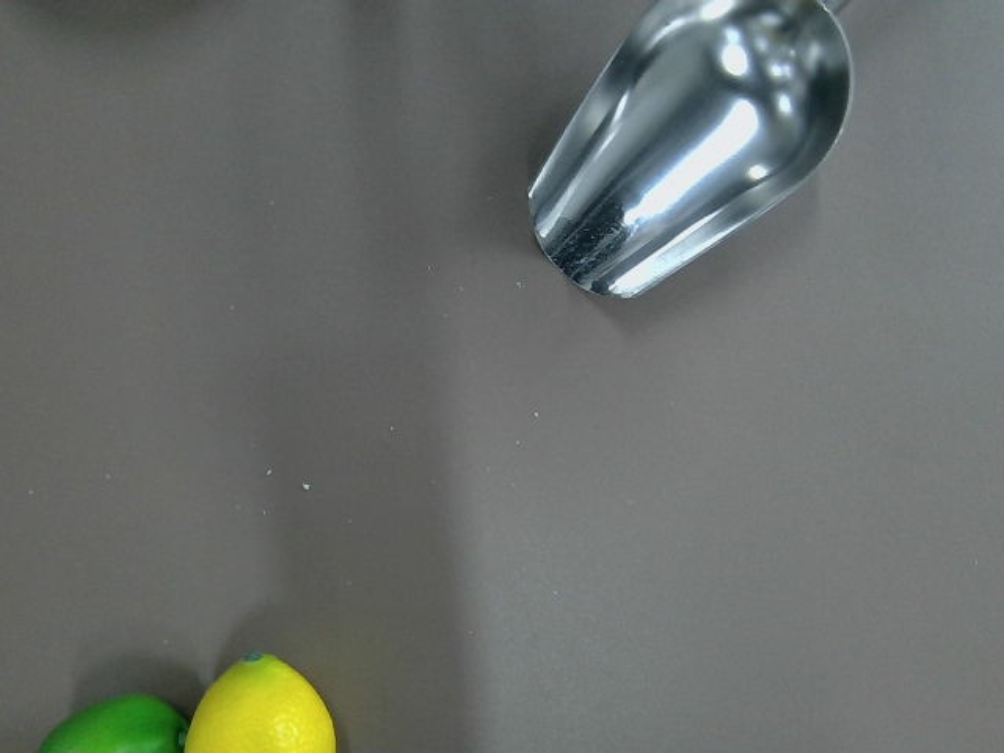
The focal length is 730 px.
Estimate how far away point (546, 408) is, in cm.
35.0
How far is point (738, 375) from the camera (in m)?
0.344
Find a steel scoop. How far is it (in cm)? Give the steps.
Position in the image: (698, 143)
Edge pixels: (608, 64), (785, 197)
Size in the image = √((785 − 608)² + (197 − 64)²) = 221 px
Physical size ≈ 9.5 cm
Distance from the camera = focal length × physical size / size in the image = 730 × 9.5 / 221 = 31.4 cm
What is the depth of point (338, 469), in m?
0.358
